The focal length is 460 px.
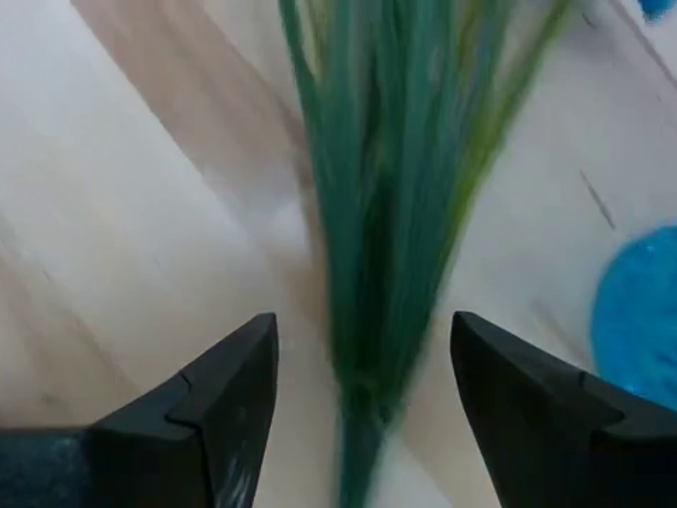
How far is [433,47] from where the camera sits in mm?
122

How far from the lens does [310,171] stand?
11.9cm

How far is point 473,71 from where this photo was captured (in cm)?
12.7

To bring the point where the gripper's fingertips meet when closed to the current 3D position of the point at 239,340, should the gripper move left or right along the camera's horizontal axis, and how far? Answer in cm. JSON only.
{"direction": "left", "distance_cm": 2.6}

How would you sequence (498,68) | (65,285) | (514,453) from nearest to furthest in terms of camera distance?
(514,453)
(65,285)
(498,68)

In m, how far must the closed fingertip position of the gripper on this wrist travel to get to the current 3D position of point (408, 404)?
0.025

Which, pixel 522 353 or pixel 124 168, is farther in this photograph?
pixel 124 168

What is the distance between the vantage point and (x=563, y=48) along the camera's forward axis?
133 mm

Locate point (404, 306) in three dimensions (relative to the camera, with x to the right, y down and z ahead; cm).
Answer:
(1.7, 1.3, 11.7)

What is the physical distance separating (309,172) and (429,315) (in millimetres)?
49

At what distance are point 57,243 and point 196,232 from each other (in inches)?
1.32

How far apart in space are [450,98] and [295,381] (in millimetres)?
85

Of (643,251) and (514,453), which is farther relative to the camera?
(643,251)

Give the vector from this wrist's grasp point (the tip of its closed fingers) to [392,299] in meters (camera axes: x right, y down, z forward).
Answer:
(0.007, -0.007, 0.007)

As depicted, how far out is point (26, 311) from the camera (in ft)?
0.349

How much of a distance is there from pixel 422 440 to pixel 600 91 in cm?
11.1

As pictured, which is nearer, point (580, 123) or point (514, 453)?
point (514, 453)

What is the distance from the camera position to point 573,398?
0.217 feet

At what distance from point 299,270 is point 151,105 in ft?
0.186

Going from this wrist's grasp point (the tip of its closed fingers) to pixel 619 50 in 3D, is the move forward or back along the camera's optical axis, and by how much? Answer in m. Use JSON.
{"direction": "forward", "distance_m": 0.027}

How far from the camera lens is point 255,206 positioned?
11.7 centimetres

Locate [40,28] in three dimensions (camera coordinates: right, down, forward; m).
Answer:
(-0.075, -0.057, 0.112)

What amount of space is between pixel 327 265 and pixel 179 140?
0.163ft

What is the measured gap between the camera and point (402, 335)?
117 millimetres

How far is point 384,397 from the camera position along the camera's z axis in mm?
116

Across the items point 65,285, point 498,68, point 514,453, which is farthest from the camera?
point 498,68

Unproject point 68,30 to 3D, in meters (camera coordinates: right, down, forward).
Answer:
(-0.069, -0.057, 0.113)
